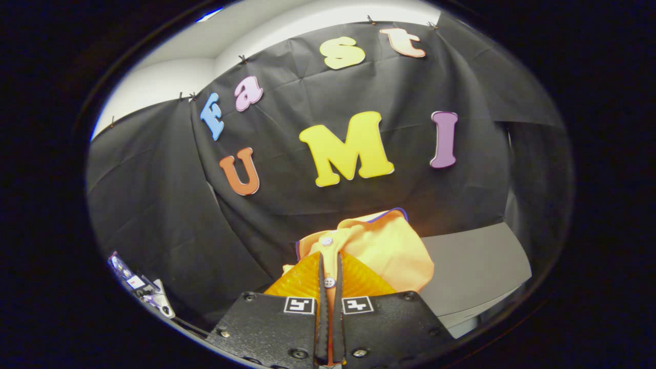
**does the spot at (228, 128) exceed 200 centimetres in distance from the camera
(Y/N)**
N

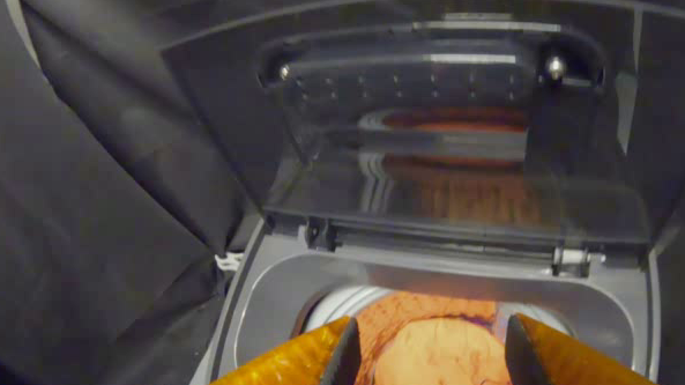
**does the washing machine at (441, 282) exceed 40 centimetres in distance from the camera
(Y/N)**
N

